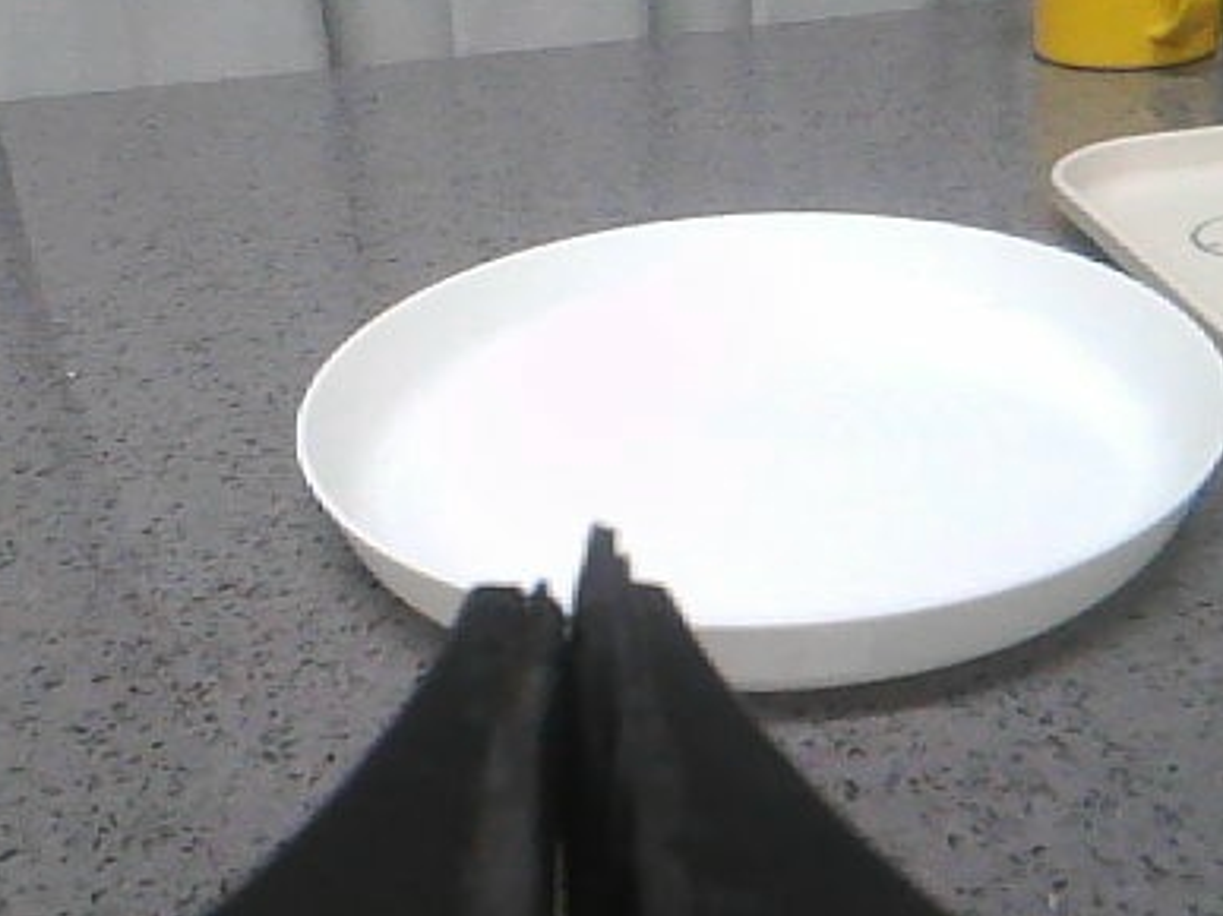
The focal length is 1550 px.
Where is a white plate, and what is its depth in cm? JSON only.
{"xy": [883, 443], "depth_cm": 33.2}
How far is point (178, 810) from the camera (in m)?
0.243
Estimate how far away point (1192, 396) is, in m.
0.308
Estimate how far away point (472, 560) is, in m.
0.299
